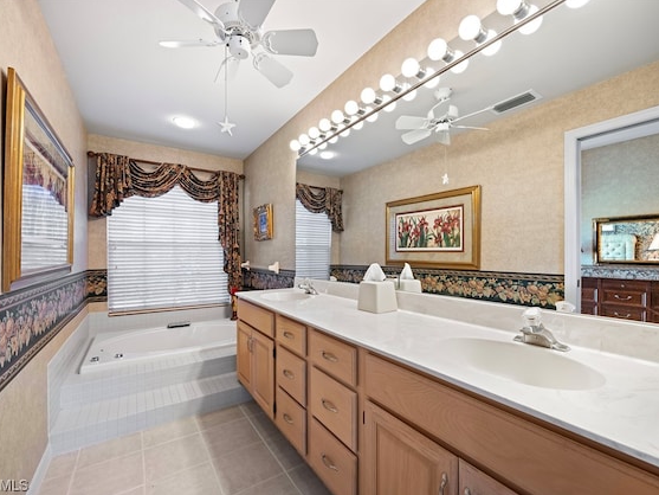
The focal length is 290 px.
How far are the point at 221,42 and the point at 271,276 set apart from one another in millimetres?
2053

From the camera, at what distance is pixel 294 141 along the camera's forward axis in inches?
99.9

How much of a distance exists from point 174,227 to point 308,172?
6.62 ft

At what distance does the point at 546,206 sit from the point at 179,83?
2.44 m

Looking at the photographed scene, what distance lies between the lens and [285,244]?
108 inches

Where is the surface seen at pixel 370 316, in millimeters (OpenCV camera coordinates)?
(214, 362, 1522)

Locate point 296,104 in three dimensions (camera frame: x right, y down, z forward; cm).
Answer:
(-29, -122, 247)

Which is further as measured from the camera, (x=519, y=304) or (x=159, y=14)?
(x=159, y=14)

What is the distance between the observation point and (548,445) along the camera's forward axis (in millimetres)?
622

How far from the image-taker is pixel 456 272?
1410 millimetres

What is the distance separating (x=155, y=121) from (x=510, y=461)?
11.0ft

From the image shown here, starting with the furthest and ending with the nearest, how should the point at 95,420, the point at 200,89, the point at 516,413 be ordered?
1. the point at 200,89
2. the point at 95,420
3. the point at 516,413

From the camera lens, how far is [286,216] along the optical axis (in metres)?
2.69

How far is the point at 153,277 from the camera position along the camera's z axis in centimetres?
332

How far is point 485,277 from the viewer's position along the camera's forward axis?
50.8 inches

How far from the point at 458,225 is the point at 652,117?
667mm

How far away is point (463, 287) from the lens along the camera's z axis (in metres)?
1.38

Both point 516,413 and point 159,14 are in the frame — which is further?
point 159,14

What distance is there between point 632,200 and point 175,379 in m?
2.81

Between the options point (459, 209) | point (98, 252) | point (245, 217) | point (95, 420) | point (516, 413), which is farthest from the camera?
point (245, 217)

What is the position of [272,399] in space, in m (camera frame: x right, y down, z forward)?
(-0.34, 0.90, 1.71)

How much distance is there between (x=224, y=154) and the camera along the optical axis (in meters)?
3.61

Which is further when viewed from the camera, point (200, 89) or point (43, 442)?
point (200, 89)
